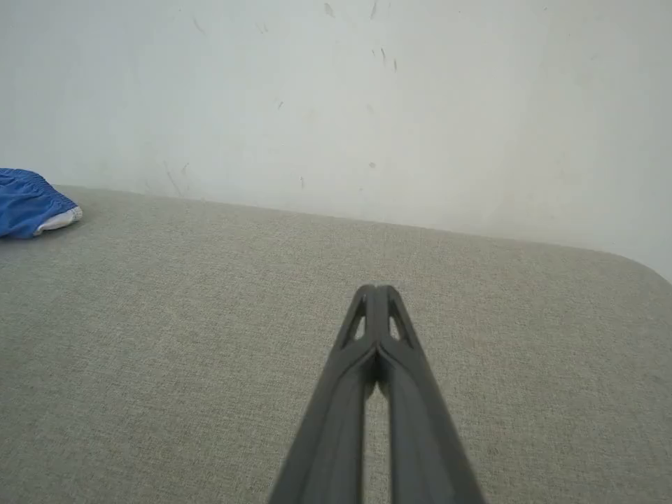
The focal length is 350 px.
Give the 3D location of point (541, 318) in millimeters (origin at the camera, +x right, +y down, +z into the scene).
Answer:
(200, 66, 316)

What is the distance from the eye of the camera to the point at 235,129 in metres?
0.60

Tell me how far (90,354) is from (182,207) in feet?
0.89

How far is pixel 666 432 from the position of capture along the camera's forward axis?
222 mm

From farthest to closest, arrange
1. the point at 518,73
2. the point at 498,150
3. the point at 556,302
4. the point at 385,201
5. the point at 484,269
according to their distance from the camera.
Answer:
the point at 385,201, the point at 498,150, the point at 518,73, the point at 484,269, the point at 556,302

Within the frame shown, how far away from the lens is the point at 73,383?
0.26 metres

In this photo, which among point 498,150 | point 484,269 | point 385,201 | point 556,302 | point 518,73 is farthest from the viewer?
point 385,201

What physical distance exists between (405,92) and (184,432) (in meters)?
0.48

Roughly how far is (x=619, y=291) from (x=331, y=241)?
0.35 metres

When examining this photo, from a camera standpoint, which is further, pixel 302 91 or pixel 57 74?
pixel 57 74

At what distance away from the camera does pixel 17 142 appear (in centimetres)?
73.8

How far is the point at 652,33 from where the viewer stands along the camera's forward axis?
0.38m

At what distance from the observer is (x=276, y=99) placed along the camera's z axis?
55.8 cm

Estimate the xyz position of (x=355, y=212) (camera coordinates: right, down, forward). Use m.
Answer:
(0.036, -0.072, 0.635)

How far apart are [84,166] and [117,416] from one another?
66.4 centimetres

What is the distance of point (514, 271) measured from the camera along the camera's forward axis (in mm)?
386

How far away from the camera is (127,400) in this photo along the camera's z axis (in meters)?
0.25

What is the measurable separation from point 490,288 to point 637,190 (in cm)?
36.5

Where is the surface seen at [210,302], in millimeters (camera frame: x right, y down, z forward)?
(-113, 46, 329)

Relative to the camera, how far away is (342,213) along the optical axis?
25.34 inches

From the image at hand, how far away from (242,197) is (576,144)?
574mm

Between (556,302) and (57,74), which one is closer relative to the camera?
(556,302)

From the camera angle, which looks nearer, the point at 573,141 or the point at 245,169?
the point at 573,141
